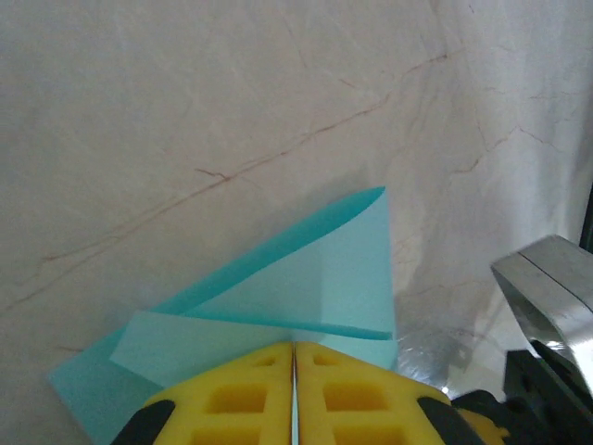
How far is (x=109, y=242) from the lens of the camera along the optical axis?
6.8cm

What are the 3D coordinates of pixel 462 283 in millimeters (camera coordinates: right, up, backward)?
(85, -30, -180)

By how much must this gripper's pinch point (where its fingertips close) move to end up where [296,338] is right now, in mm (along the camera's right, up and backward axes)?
(1, 3, -10)

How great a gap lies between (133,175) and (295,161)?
40mm

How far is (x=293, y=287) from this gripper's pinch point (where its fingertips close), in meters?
0.019

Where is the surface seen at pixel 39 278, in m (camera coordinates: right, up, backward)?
(-0.043, -0.009, -0.062)

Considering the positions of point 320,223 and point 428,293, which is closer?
point 320,223

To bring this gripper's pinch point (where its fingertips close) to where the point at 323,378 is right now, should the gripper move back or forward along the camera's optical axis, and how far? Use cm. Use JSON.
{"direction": "back", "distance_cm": 2.2}

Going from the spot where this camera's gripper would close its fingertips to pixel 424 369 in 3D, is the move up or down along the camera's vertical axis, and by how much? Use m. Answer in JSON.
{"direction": "down", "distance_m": 0.034}

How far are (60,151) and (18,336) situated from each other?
0.107 feet

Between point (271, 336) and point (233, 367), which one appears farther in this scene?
point (271, 336)

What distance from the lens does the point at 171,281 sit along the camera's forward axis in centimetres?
7.8

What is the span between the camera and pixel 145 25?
6.4 centimetres

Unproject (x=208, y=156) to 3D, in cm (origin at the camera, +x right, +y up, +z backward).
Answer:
(-1.8, 1.4, -7.8)

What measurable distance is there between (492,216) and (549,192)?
9.3cm

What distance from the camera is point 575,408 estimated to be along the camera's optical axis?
129 millimetres

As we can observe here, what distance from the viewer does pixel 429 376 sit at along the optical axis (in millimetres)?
178

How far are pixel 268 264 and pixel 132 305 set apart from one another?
0.111ft

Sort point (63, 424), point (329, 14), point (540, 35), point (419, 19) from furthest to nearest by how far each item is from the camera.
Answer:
point (540, 35), point (419, 19), point (329, 14), point (63, 424)

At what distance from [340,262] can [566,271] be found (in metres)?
0.065

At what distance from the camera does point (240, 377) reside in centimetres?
7.2

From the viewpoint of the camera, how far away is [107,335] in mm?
72

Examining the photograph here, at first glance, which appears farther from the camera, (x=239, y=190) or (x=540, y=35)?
(x=540, y=35)

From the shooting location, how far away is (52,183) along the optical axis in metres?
0.060

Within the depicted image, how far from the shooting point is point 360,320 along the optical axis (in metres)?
0.122

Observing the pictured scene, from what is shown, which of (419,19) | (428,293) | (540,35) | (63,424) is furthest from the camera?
(540,35)

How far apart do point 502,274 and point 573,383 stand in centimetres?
6.7
